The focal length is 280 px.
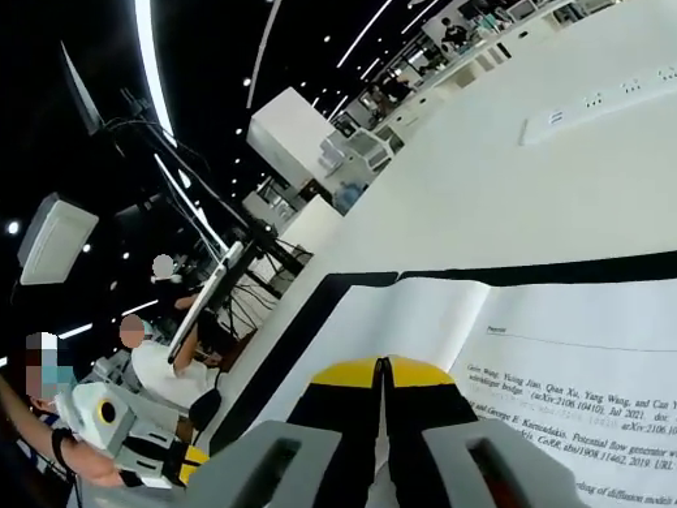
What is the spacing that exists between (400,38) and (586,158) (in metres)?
6.12

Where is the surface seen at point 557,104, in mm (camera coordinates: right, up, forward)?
(216, 151, 179)

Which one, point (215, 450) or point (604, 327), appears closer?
point (604, 327)

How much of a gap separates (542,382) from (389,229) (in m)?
0.27

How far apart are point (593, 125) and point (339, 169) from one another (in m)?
4.04

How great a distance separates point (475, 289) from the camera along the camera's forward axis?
0.12 m

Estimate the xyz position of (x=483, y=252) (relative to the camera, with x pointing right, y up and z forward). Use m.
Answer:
(0.089, 0.000, 0.153)

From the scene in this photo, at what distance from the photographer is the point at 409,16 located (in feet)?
12.94

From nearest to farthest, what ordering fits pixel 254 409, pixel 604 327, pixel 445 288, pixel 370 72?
pixel 604 327 → pixel 445 288 → pixel 254 409 → pixel 370 72

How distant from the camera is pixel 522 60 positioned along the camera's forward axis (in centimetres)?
40.8

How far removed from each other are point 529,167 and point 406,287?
134mm

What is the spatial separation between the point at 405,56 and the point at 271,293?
17.118ft

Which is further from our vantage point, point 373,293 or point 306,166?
point 306,166

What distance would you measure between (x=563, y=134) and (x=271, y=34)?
3917mm

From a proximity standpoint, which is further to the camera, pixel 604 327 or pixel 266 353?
pixel 266 353

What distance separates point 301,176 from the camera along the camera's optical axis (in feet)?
14.52

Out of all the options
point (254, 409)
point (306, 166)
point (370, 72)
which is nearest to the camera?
point (254, 409)

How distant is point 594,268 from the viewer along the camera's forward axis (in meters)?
0.08

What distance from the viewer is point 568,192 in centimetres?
11.6

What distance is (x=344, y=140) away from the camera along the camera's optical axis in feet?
11.96

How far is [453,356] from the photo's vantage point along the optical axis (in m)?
0.10

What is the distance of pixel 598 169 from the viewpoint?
100 mm

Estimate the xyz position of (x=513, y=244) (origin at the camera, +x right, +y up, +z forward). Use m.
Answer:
(0.099, 0.005, 0.134)
